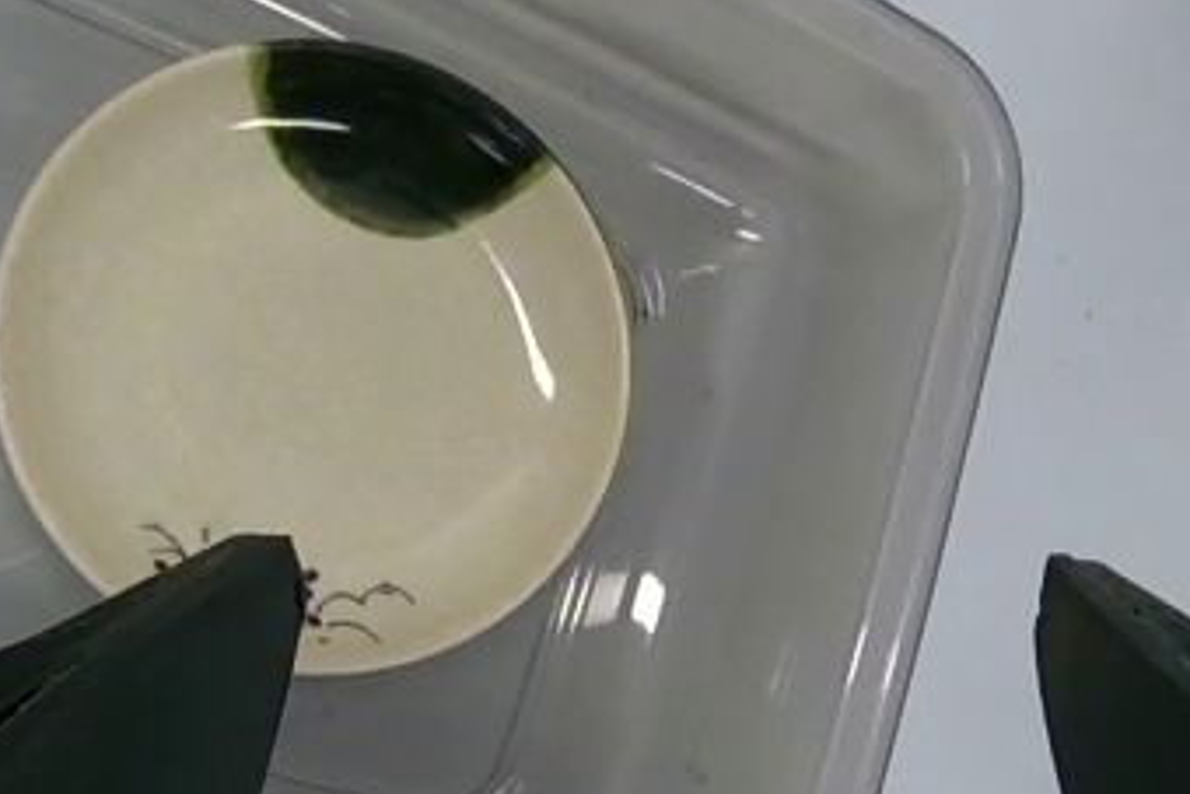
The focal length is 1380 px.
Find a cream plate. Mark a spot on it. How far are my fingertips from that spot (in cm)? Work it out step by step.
Where the fingertips would meet: at (658, 576), depth ≈ 14.9 cm
Cream plate: at (306, 302), depth ≈ 32.8 cm
Ahead = object depth - fingertip depth = 32.8 - 14.9 = 17.9 cm
Right of the fingertips ≈ -9.1 cm
Down from the fingertips ≈ -4.5 cm
Total distance = √(ahead² + right² + down²) = √(17.9² + (-9.1)² + (-4.5)²) = 20.6 cm
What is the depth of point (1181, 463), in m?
0.526
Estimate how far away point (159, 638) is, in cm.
11.5
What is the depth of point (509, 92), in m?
0.411
